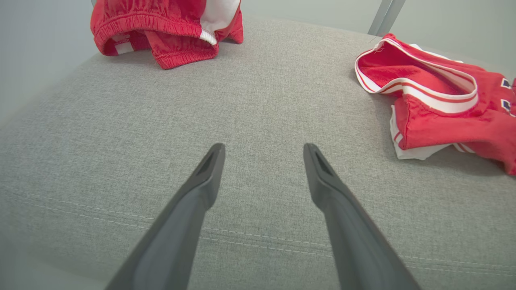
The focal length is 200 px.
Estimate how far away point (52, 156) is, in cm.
16.8
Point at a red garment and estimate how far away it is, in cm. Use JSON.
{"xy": [179, 27], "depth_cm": 22.9}
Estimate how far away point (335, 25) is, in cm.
70.1
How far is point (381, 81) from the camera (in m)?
0.258
